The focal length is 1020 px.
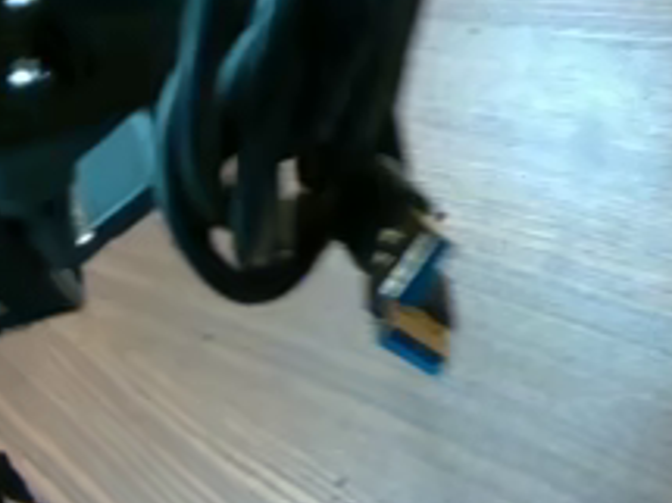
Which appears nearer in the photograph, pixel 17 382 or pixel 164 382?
pixel 164 382

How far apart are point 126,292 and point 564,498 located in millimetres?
313

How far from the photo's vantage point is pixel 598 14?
41.9 cm

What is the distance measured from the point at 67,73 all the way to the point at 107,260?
1.437 ft

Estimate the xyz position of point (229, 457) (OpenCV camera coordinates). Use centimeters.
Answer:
(-5.2, 10.3, 53.3)

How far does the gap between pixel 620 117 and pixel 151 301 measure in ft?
1.00

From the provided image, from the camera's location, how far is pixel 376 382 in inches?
18.58

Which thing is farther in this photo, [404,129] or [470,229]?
[404,129]

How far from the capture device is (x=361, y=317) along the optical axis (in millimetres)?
484

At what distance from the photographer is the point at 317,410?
0.49 m

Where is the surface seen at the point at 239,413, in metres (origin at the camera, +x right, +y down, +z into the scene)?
(-0.047, 0.081, 0.532)

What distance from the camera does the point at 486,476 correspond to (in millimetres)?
424

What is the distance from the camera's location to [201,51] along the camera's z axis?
6.07 inches

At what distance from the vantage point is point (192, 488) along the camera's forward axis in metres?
0.55

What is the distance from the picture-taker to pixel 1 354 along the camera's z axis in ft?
2.30

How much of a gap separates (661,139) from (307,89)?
0.864 feet

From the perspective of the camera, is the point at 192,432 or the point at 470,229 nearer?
the point at 470,229
